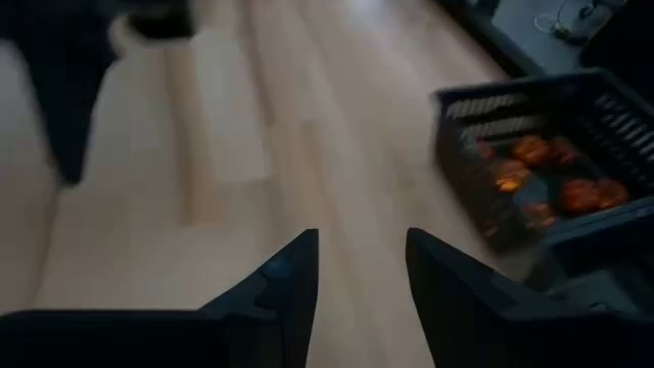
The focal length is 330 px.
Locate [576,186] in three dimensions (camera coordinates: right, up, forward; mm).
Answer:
(173, -1, 232)

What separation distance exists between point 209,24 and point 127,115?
0.142 m

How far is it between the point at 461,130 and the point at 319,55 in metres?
0.176

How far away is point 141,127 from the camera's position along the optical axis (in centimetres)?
25.0

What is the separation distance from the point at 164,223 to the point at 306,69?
184 mm

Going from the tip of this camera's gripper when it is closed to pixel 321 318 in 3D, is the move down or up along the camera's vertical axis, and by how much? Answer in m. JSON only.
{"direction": "down", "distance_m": 0.054}

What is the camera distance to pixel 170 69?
0.290m

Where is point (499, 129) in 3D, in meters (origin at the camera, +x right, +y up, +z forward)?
(0.130, 0.043, 0.255)

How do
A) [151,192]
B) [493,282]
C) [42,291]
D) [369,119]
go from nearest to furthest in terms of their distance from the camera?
[493,282]
[42,291]
[151,192]
[369,119]

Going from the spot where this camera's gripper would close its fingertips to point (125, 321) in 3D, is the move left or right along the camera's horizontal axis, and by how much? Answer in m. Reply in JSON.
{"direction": "left", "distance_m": 0.033}

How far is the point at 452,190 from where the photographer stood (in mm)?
232

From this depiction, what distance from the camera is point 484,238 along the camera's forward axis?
211mm

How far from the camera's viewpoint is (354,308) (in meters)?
0.185

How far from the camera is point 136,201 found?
21.3 centimetres

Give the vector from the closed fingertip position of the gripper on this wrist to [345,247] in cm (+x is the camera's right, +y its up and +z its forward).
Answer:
(-0.1, -2.0, 9.7)

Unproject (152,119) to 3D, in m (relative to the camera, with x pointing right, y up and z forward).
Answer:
(-0.138, 0.051, 0.255)

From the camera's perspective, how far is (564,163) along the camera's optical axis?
10.17 inches

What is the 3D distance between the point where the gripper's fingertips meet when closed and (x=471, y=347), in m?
0.049

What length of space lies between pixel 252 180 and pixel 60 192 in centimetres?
12.2

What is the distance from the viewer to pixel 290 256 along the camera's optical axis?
8.3 cm

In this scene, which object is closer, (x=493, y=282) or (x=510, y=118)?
(x=493, y=282)

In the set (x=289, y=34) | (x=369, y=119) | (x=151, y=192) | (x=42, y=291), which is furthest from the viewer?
(x=289, y=34)

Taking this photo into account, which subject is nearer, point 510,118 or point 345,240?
point 345,240

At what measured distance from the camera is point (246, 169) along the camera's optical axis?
0.771 feet

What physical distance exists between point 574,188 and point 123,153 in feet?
1.050

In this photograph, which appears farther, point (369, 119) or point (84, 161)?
point (369, 119)

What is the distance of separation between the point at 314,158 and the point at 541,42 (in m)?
2.301
